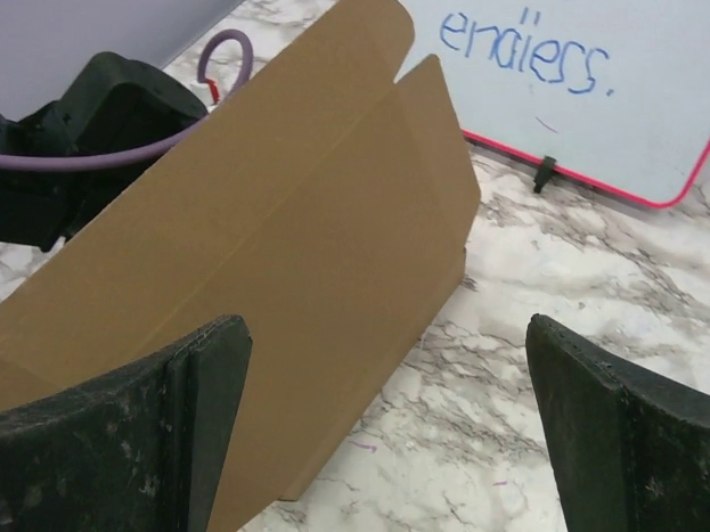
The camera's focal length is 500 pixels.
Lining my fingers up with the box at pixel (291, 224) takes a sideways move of 6.3 cm to the left.
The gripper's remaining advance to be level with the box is 13.2 cm.
